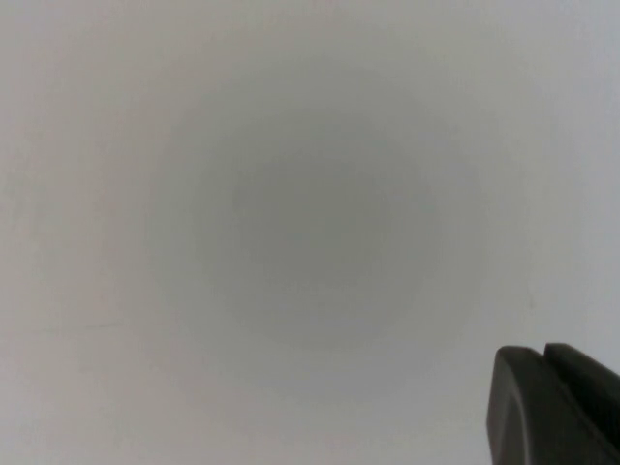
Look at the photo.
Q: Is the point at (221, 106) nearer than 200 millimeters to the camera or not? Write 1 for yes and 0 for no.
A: 0
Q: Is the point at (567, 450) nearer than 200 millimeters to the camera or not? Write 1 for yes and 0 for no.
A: 1
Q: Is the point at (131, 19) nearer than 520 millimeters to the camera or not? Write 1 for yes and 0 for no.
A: 1
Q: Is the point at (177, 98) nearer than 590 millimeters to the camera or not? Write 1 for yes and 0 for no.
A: 1
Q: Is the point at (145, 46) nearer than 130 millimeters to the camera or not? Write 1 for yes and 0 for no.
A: 0
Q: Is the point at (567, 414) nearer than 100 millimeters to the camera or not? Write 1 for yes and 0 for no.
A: 1
